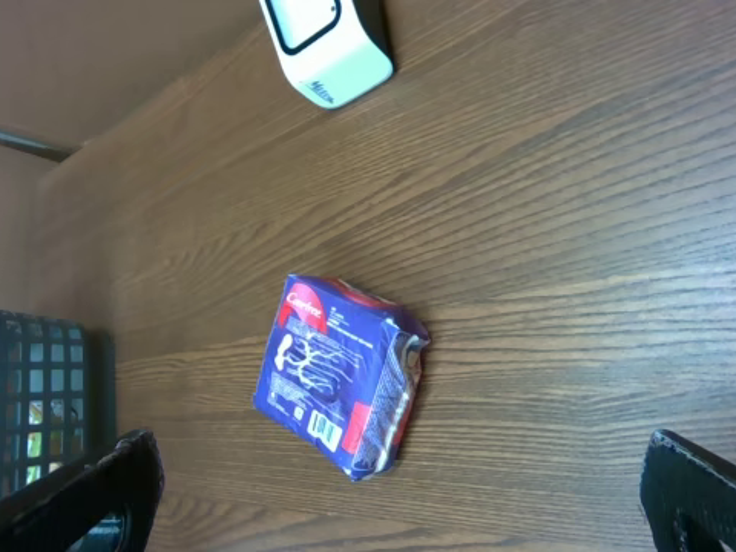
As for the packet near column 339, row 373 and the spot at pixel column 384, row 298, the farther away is the spot at pixel column 384, row 298.
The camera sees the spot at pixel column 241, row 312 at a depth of 542 millimetres.
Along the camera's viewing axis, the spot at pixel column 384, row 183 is 440 millimetres out.
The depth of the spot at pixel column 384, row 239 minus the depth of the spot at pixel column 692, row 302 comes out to 153 millimetres.
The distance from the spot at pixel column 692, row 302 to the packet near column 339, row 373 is 233 millimetres.
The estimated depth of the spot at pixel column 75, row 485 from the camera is 74 millimetres.
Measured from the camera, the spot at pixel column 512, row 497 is 332 millimetres away.
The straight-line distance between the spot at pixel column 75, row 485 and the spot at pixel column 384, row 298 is 354 millimetres.
